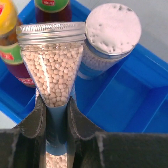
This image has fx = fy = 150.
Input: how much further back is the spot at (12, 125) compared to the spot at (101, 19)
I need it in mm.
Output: 114 mm
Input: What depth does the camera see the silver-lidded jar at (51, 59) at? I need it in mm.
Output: 103 mm
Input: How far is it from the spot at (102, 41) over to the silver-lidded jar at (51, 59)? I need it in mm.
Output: 71 mm
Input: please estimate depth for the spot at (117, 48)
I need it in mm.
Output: 156 mm
